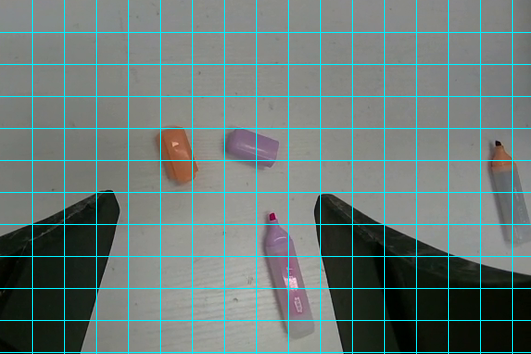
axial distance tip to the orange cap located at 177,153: 10 cm
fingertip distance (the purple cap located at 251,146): 16 cm
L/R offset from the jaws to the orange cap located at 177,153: left 3 cm
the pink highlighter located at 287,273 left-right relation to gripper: right
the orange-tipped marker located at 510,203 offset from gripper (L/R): right 28 cm
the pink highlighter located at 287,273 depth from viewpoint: 30 cm
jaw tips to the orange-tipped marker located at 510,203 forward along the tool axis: 11 cm
